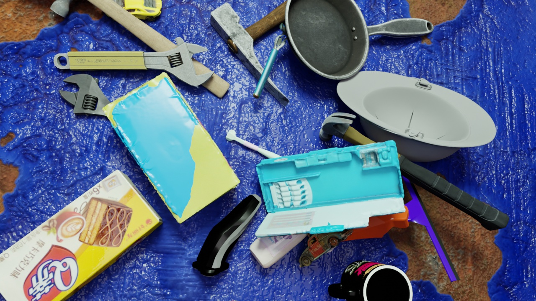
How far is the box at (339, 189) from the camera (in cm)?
59.0
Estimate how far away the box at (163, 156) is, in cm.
62.9
